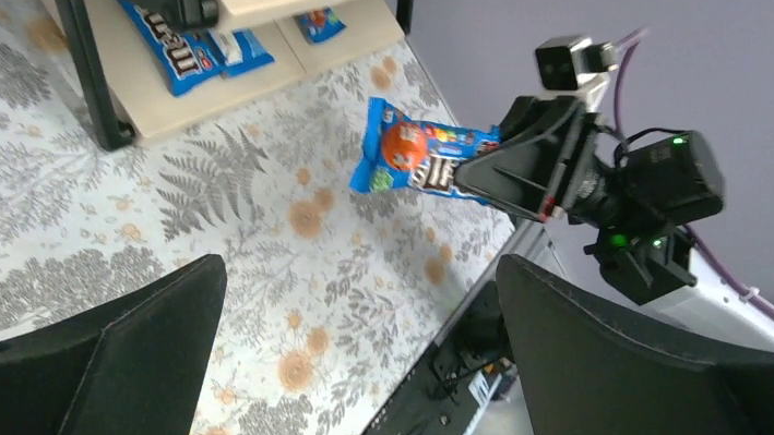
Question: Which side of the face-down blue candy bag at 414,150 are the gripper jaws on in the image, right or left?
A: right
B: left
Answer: B: left

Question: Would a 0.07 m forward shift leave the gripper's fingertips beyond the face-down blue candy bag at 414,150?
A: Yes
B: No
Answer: B: No

